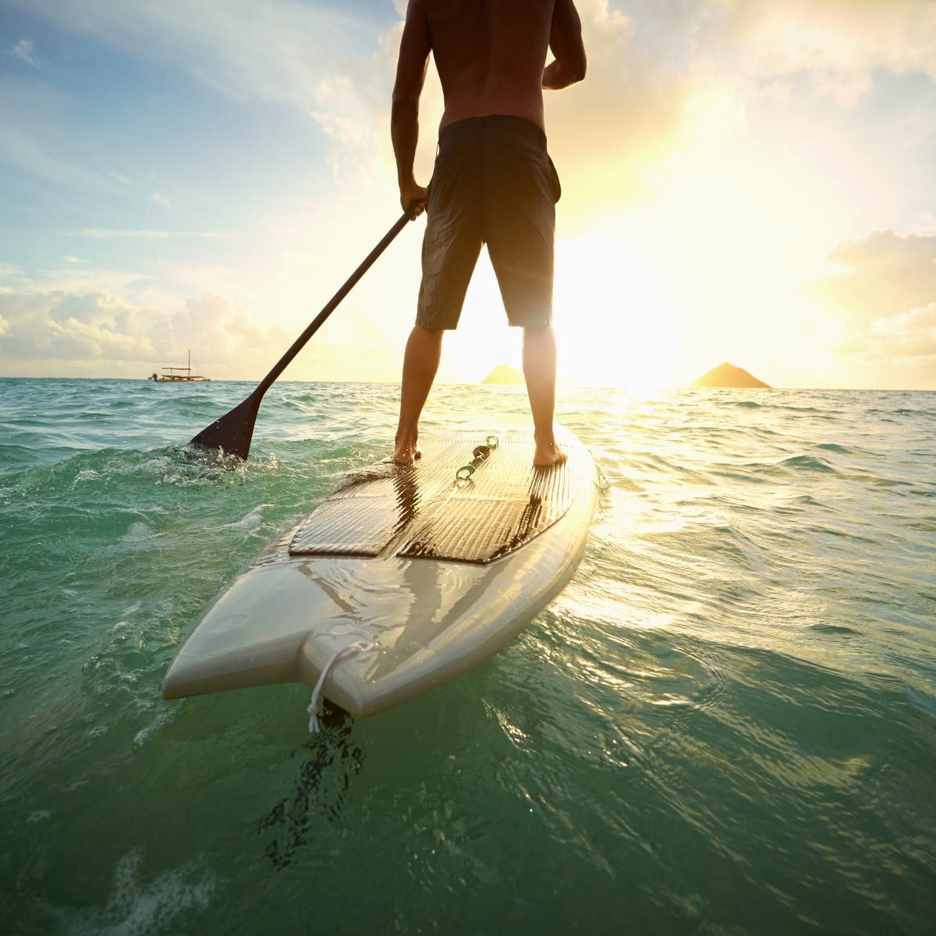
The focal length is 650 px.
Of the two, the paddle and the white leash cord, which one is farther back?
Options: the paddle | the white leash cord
the paddle
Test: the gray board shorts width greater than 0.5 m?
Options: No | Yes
No
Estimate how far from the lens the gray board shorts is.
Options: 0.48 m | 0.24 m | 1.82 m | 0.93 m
1.82 m
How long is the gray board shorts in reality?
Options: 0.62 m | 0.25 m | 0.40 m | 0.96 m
0.62 m
